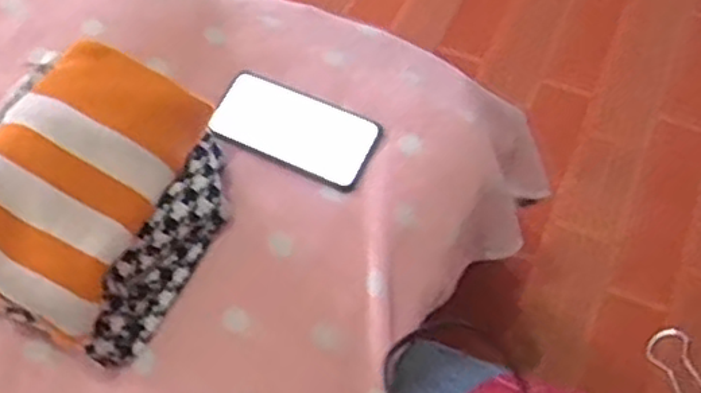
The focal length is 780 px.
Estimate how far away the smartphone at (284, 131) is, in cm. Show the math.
Edges: (222, 97), (368, 161)
True span across the line of sight ≈ 15.9 cm
Span in pixels = sqrt((368 - 222)^2 + (161 - 97)^2) = 159 px
Distance = focal length * true span / span in pixels = 780 * 15.9 / 159 = 78.0 cm
